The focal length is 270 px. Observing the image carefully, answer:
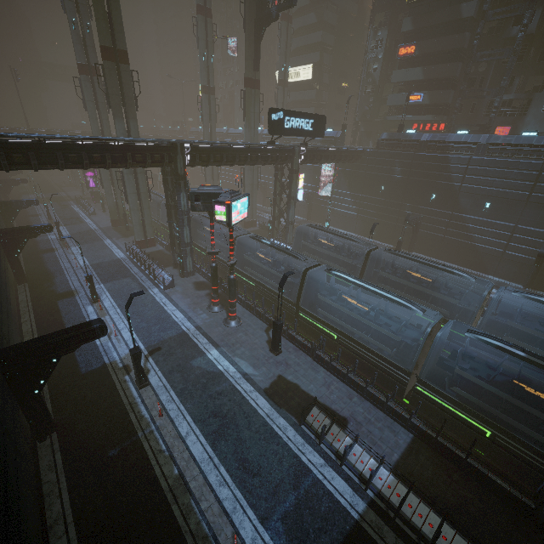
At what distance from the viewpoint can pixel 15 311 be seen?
19.8 meters

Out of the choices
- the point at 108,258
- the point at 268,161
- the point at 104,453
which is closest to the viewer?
the point at 104,453

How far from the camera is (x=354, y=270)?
26.1 metres

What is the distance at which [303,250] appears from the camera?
29656 millimetres

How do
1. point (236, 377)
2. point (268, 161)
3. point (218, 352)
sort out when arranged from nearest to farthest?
point (236, 377), point (218, 352), point (268, 161)

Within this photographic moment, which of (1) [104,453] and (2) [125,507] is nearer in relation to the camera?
(2) [125,507]

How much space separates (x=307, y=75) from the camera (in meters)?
53.6

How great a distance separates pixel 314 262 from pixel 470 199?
19723 millimetres

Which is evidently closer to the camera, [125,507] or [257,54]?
[125,507]

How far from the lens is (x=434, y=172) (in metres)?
32.0

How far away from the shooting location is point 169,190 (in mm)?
23984

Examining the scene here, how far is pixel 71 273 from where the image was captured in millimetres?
26312

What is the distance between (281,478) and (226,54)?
88094 millimetres

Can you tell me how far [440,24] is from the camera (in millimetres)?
35656

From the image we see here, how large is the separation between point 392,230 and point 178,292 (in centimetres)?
2949

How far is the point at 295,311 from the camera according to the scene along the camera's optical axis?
65.2ft

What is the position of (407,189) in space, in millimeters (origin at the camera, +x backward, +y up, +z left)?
(-34875, 10517, -17383)

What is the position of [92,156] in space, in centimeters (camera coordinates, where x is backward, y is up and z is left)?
(-1797, 761, 1188)

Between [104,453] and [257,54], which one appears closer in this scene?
[104,453]

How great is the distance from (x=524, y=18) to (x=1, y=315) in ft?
180

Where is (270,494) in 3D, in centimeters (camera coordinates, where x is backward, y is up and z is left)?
(-1077, -880, 5)

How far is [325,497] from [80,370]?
47.8 ft

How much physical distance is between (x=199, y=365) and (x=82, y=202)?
44.7 m
